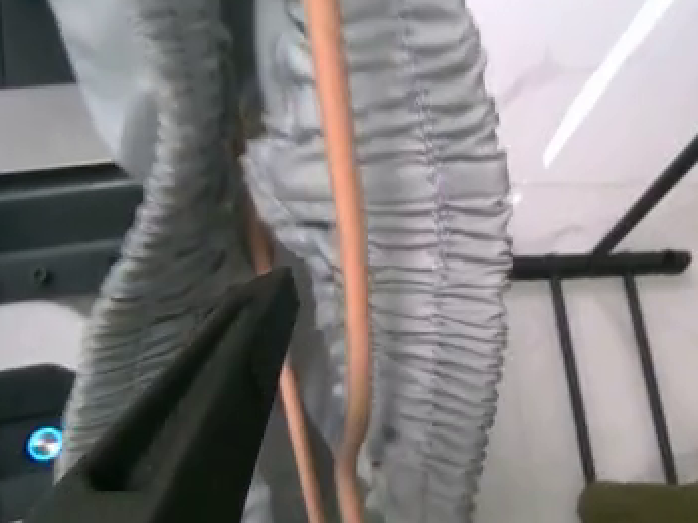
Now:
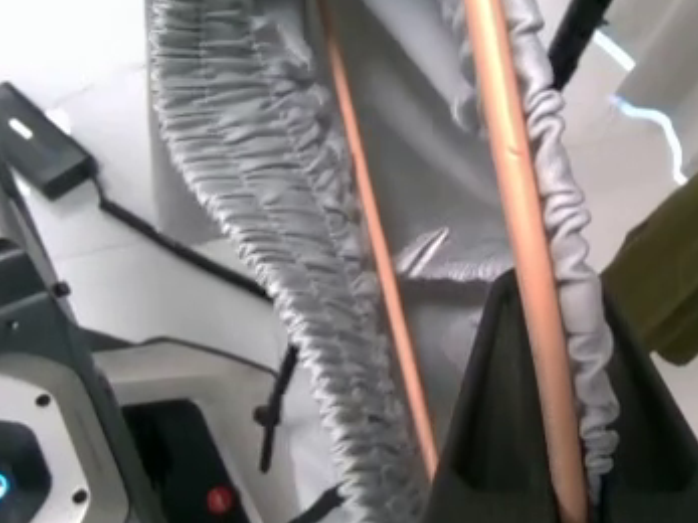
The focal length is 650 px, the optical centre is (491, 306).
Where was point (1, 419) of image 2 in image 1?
[68, 365]
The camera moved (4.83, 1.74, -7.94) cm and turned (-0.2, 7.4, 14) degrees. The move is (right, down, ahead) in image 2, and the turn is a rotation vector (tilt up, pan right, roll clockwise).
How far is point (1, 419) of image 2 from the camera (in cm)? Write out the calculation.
Match in image 1: (68, 365)
Lens distortion: too large to triangulate
Depth ≈ 36.2 cm
